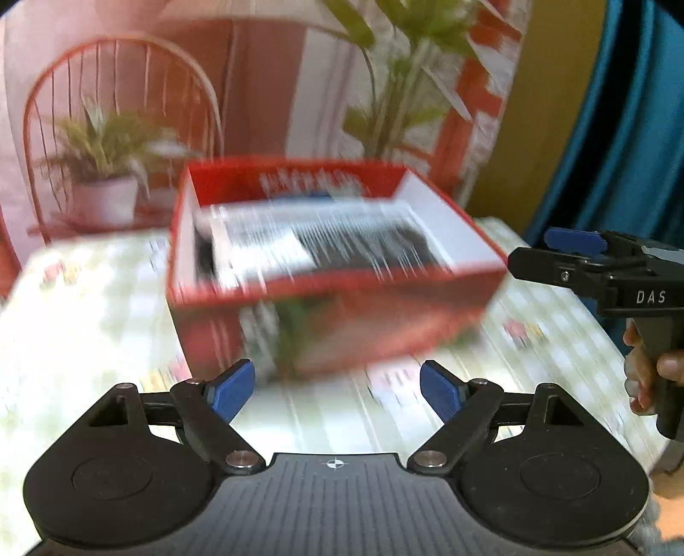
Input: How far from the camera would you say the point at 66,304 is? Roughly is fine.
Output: 29 cm
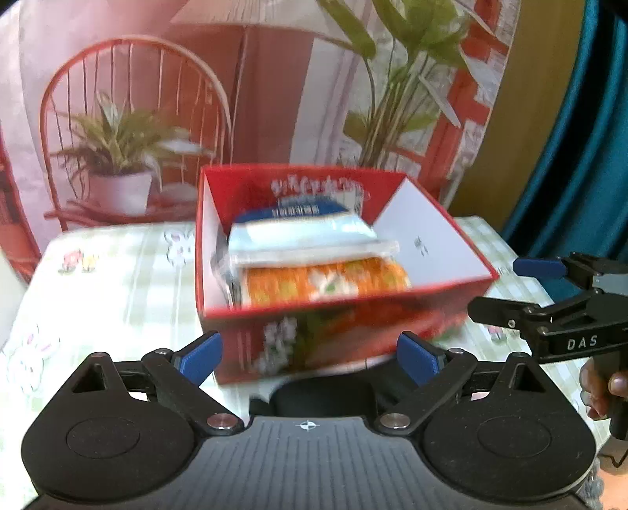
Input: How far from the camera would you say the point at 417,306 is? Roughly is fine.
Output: 25 cm
